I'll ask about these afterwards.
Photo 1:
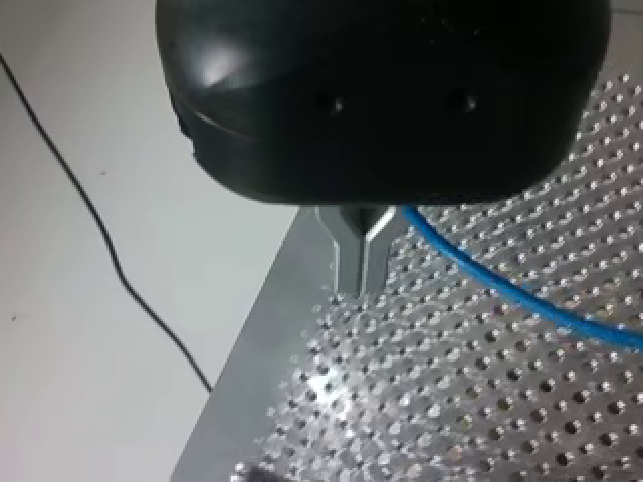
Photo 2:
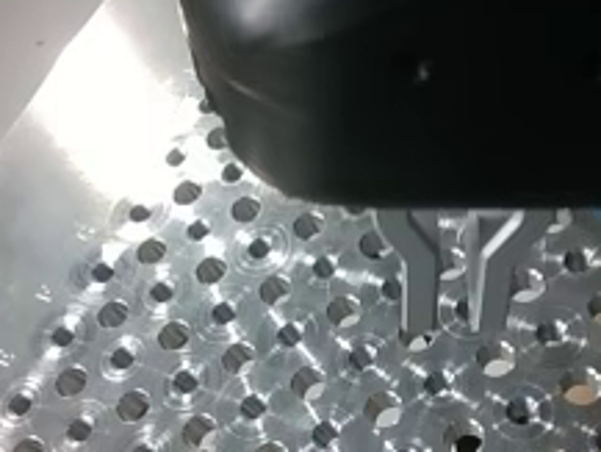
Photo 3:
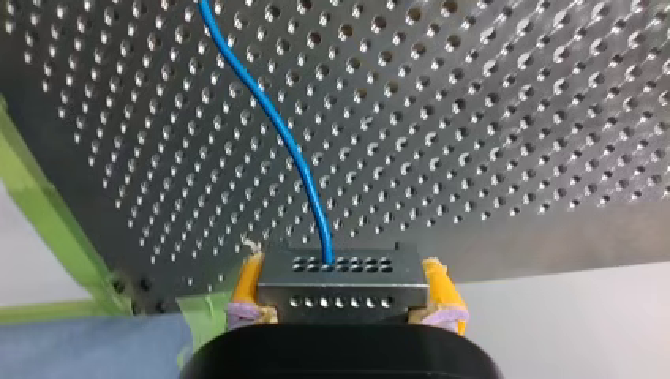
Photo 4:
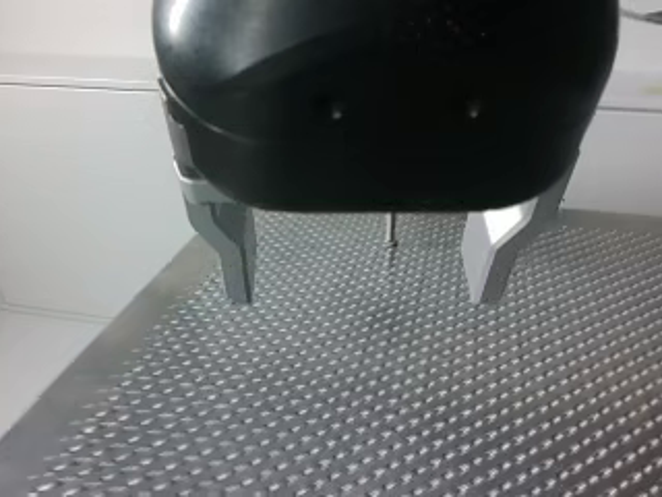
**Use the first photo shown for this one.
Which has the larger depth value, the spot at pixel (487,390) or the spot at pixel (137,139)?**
spot at pixel (137,139)

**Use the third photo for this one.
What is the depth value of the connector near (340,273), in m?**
0.12

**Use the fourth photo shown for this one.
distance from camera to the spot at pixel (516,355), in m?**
0.58

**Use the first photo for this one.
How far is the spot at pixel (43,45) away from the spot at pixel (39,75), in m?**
0.12

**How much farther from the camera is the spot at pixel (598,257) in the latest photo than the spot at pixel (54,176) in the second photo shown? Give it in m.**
0.49

